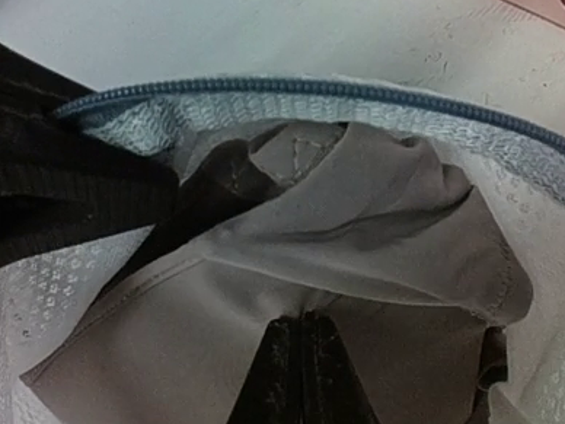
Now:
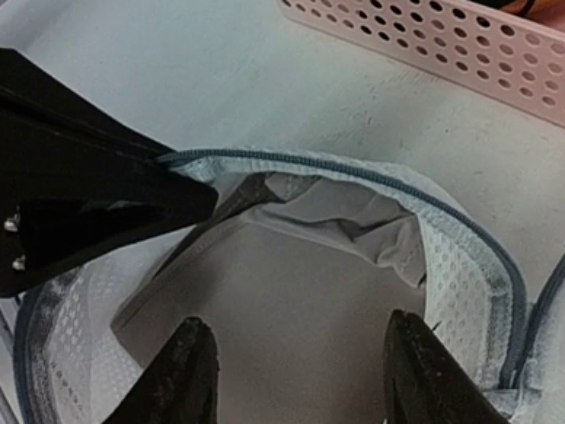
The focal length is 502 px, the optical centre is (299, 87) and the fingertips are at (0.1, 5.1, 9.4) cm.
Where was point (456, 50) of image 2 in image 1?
out of view
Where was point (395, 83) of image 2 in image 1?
[476, 19]
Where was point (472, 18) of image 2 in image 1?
out of view
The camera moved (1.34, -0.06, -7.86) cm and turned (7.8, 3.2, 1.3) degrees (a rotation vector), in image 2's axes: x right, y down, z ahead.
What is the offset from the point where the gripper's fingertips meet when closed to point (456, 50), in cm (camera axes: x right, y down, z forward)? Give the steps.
Same point in image 1: out of view, so can't triangulate
Depth ≈ 29.2 cm
Right of the camera ≈ 9.5 cm
Down from the camera ≈ -2.2 cm
Offset = (right, down, depth) - fingertips = (9.5, -2.2, 29.2) - (0.1, 5.1, 9.4) = (9.4, -7.3, 19.8) cm
Is that point where the fingertips would close? no
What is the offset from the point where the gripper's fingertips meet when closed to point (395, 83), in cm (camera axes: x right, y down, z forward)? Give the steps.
Same point in image 1: (476, 19)
Lens distortion: too large to triangulate
Depth ≈ 33.7 cm
Right of the camera ≈ 6.6 cm
Down from the camera ≈ -0.3 cm
Offset = (right, down, depth) - fingertips = (6.6, -0.3, 33.7) - (0.1, 5.1, 9.4) = (6.5, -5.4, 24.3) cm
Is that point where the fingertips would close? no
